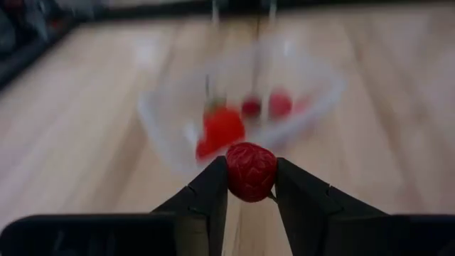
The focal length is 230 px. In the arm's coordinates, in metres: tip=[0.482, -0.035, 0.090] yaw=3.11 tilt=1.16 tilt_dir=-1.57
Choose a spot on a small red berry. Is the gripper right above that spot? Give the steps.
Small red berry: at (250, 169)
Going straight down, the gripper lands at: (250, 170)
Offset right in the image ~ -0.001 m
Offset up in the image ~ -0.009 m
Image right, in the arm's axes = (cos(yaw), sin(yaw)) = (cos(3.11), sin(3.11)) = (-1.000, 0.032)
Image up, in the arm's axes = (-sin(yaw), cos(yaw)) = (-0.032, -1.000)
Move = offset right * image right + offset up * image up = -0.001 * (-1.000, 0.032) + (-0.009) * (-0.032, -1.000) = (0.001, 0.009) m
New position = tip + move = (0.482, -0.035) + (0.001, 0.009) = (0.483, -0.026) m
Distance to move = sqrt(0.001**2 + 0.009**2) = 0.009 m
Lined up (within 0.02 m)? 0.009 < 0.02, so yes
